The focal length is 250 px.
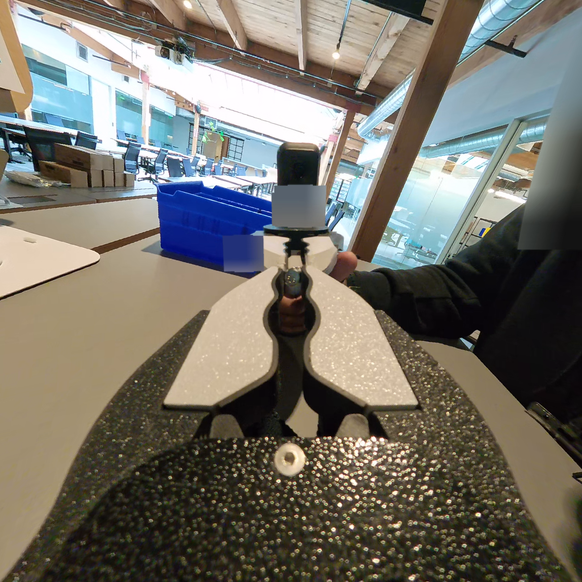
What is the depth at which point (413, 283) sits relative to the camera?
37.6 centimetres

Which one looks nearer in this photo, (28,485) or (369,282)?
(28,485)

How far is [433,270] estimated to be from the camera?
40.5cm

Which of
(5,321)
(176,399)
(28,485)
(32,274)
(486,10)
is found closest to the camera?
(176,399)

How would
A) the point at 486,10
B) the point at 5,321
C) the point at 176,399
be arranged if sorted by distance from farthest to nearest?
the point at 486,10, the point at 5,321, the point at 176,399

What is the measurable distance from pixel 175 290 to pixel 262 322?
0.268 m

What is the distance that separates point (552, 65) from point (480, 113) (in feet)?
2.849

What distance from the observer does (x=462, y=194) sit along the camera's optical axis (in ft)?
9.768

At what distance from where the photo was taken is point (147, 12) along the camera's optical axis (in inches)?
174.71

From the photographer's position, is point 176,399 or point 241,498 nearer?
point 241,498

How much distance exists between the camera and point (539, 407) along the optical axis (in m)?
0.283

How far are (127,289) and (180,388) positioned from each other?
280 millimetres

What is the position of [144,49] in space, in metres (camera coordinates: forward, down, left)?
(4.983, -4.802, 2.896)

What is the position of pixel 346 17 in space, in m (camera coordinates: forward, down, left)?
(3.432, -3.772, -0.771)

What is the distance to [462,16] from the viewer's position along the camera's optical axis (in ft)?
4.402

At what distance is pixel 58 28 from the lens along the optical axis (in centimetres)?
496.2

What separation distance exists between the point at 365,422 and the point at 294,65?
21.868 ft

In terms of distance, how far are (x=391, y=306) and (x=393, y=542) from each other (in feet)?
1.163

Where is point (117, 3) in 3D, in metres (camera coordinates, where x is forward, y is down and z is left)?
(4.341, -4.976, 2.991)

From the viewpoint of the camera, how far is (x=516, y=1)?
5.090 feet

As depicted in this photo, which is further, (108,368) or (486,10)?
(486,10)

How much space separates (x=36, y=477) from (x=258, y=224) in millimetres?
340

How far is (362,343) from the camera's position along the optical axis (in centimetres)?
8.3
